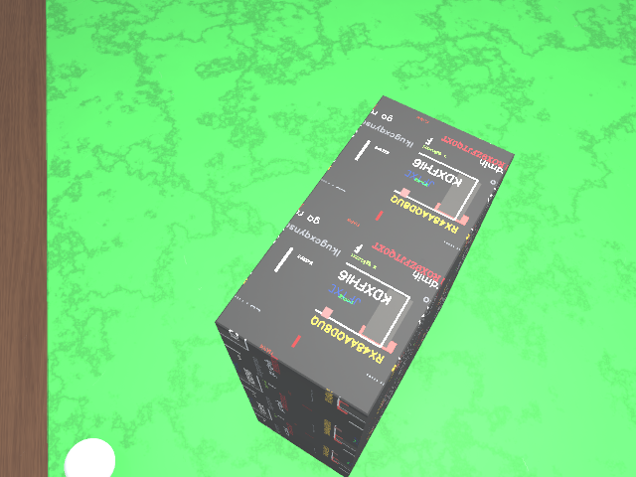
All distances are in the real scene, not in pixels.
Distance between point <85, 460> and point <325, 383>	28.2 cm
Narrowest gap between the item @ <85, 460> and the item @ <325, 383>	12.1 cm
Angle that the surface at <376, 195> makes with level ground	0 degrees
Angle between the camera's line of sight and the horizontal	61 degrees
